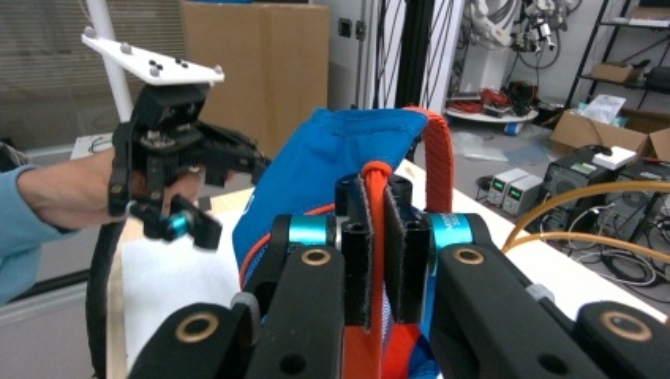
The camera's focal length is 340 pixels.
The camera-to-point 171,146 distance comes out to 10.0 inches.
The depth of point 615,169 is 56.2 inches.
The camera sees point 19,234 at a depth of 10.7 inches.
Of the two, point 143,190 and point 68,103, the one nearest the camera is point 143,190.
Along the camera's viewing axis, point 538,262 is 18.8 inches out.
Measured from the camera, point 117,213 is 8.5 inches away.
